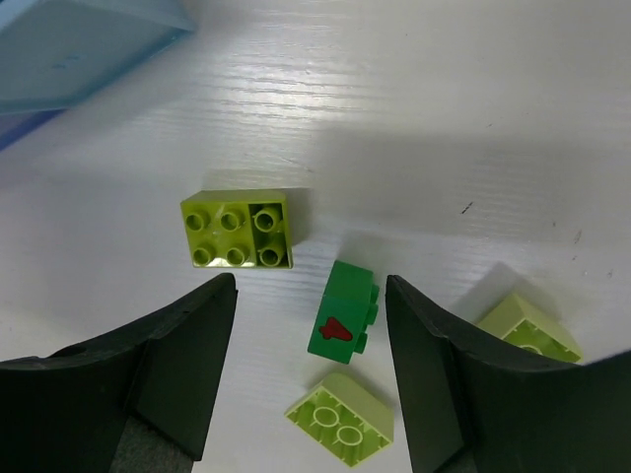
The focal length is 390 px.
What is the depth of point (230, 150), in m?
0.174
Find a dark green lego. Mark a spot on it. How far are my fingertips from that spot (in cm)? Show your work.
Where the fingertips would meet: pixel (309, 283), depth ~ 14.9 cm
Dark green lego: pixel (341, 310), depth ~ 15.8 cm
Ahead = object depth - fingertip depth = 15.8 - 14.9 = 0.9 cm
Right of the fingertips ~ 1.3 cm
Down from the fingertips ~ 1.2 cm
Straight-line distance = sqrt(ahead**2 + right**2 + down**2) = sqrt(0.9**2 + 1.3**2 + 1.2**2) = 2.0 cm
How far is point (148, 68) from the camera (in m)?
0.168
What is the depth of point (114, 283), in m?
0.214
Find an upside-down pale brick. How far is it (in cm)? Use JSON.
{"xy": [341, 416], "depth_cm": 19.2}
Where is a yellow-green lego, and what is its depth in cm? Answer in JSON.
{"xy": [236, 230], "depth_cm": 16.3}
